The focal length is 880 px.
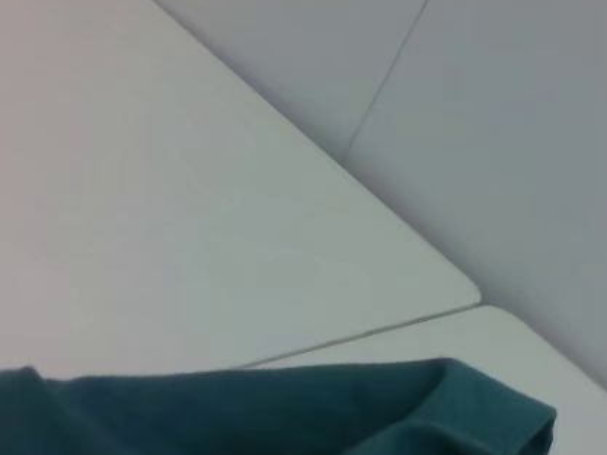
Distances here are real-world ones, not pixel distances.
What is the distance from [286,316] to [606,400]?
0.873ft

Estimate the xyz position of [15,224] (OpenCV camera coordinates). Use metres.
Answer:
(-0.160, -0.001, 0.504)

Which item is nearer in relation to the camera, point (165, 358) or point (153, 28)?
point (165, 358)

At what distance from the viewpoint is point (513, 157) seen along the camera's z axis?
27.50 inches

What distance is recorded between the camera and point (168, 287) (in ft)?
1.704

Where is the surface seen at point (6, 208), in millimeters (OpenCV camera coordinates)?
(-167, -10, 512)

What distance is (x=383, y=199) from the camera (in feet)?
2.579

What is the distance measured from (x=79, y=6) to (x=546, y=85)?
0.423 meters

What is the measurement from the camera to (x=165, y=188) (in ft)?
2.027

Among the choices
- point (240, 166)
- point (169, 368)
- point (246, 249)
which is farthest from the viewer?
point (240, 166)

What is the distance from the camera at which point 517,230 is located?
2.314 feet

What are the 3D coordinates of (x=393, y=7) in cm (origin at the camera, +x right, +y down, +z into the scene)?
(7.5, -18.3, 74.9)

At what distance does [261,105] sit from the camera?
0.832 meters

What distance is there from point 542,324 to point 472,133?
165 mm

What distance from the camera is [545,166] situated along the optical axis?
26.83 inches

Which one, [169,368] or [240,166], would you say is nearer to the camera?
[169,368]

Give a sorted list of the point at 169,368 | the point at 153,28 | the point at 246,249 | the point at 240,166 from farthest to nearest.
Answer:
the point at 153,28 > the point at 240,166 > the point at 246,249 > the point at 169,368

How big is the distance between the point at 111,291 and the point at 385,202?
348 mm

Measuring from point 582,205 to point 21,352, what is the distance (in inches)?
16.89

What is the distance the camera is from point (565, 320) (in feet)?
2.258

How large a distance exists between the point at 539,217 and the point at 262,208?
8.57 inches

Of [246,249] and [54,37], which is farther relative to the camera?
[54,37]

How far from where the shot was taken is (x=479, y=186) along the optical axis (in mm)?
722
